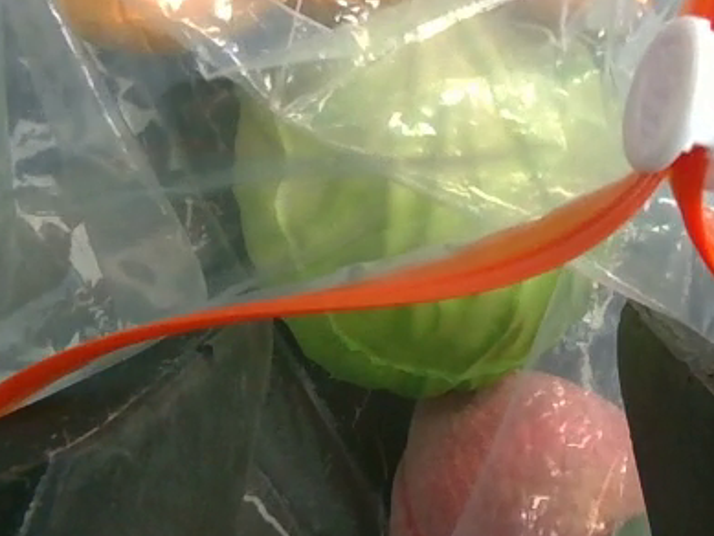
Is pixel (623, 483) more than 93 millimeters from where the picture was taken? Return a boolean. True
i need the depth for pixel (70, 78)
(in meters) 0.173 meters
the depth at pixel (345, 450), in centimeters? 22.0 centimeters
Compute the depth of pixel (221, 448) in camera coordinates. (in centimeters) 12.6 centimeters
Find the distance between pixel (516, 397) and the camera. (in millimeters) 166 millimeters
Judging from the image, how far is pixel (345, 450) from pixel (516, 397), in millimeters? 68 millimeters
